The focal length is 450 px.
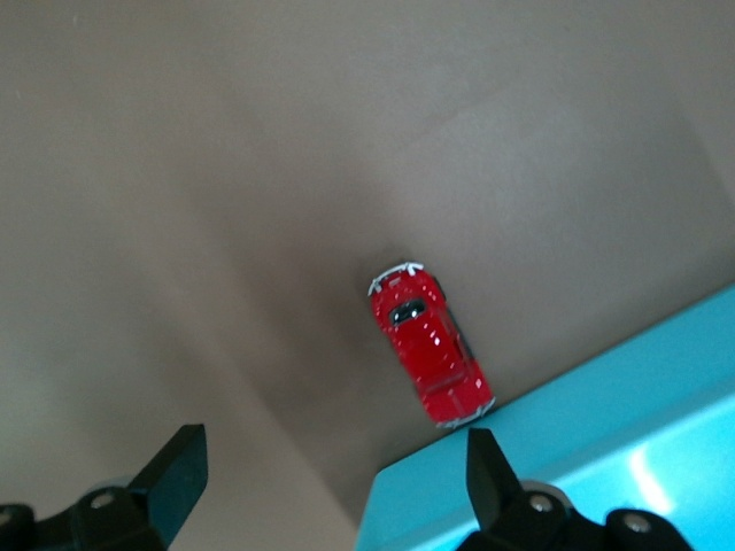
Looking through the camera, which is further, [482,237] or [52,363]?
[52,363]

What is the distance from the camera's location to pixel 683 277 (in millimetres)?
281

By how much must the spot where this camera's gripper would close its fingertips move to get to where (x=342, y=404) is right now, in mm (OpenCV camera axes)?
(-9, 31, 152)

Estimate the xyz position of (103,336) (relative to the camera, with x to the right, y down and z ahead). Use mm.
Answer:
(-193, 43, 319)

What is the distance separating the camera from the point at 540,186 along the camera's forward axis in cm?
27.7

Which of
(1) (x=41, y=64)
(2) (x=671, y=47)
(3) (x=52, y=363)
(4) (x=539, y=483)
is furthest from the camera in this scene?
(3) (x=52, y=363)

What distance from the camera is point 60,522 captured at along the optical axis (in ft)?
0.34

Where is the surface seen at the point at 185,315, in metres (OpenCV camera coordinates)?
(-0.130, 0.026, 0.311)

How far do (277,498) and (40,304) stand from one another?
224 mm

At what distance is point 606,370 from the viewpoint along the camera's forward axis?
27.2 cm

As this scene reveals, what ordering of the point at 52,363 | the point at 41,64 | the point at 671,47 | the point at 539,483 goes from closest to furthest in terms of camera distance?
the point at 539,483, the point at 671,47, the point at 41,64, the point at 52,363

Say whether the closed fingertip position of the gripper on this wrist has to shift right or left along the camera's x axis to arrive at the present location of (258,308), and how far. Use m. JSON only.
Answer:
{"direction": "left", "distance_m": 0.066}

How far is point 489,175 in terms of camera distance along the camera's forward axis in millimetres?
278

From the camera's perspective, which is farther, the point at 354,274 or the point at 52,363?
the point at 52,363

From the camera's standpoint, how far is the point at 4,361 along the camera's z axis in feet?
1.08

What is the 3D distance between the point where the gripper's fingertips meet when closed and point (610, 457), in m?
0.13

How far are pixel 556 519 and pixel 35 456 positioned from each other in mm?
398

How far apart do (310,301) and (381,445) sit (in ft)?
0.39

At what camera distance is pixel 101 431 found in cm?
33.4

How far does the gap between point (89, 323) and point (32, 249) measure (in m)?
0.06

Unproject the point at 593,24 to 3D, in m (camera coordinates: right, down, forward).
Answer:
(0.129, -0.147, 0.256)

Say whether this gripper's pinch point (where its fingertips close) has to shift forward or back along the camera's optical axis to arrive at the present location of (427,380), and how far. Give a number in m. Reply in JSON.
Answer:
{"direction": "forward", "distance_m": 0.121}

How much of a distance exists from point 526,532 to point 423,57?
0.25 metres

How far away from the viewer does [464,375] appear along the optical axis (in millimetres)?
283

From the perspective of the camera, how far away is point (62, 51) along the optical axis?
28.1 cm

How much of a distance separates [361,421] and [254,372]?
0.275ft

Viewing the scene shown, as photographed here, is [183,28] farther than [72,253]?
No
